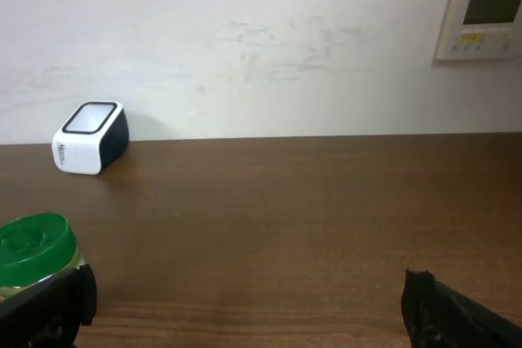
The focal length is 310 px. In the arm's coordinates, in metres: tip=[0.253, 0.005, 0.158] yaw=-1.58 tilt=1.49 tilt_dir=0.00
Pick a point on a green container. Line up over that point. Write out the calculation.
Green container: at (31, 247)
Where the gripper would land: below the picture
Error right in the picture ≈ -0.170 m
Error up in the picture ≈ 0.117 m
Picture right, in the arm's axes = (cos(yaw), sin(yaw)) = (cos(-1.58), sin(-1.58)) = (-0.009, -1.000)
Picture up, in the arm's axes = (-sin(yaw), cos(yaw)) = (1.000, -0.009)
Move = error right * picture right + error up * picture up = -0.170 * (-0.009, -1.000) + 0.117 * (1.000, -0.009) = (0.119, 0.169) m
New position = tip + move = (0.253, 0.005) + (0.119, 0.169) = (0.372, 0.174) m
Length of the move = sqrt(0.119^2 + 0.169^2) = 0.207 m
Lined up before the move (within 0.02 m)? 0.207 >= 0.02, so no
